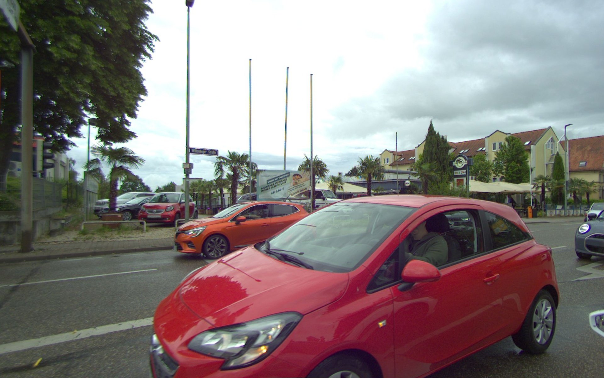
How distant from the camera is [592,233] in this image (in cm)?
728

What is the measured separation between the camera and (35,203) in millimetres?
10801

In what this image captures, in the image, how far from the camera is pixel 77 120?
57.7ft

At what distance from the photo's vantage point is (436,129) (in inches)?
993

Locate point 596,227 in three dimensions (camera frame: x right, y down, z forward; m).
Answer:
(6.93, 0.84, 7.35)

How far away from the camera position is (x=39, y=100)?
15732mm

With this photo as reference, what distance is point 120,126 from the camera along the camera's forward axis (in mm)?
15073

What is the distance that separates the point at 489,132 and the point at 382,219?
65026mm

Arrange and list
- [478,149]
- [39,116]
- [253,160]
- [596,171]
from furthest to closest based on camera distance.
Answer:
[596,171] > [478,149] > [39,116] > [253,160]

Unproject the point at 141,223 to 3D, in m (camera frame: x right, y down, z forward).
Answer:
(-6.40, 1.20, 12.15)

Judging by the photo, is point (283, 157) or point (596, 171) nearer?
point (283, 157)

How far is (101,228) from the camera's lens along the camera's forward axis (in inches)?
443

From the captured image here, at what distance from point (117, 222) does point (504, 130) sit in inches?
2478

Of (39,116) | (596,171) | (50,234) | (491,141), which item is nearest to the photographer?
(50,234)

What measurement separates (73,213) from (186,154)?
7638mm

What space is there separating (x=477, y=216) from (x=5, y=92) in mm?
22566

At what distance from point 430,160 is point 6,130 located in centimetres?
2293

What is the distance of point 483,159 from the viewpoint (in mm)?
54125

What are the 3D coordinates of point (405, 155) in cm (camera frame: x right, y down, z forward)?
(2511, -866, 7700)

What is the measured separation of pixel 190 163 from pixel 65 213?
5776 millimetres

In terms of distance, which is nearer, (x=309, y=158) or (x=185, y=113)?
(x=185, y=113)

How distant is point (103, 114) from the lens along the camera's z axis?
13829mm

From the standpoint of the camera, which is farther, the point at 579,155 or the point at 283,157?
the point at 579,155
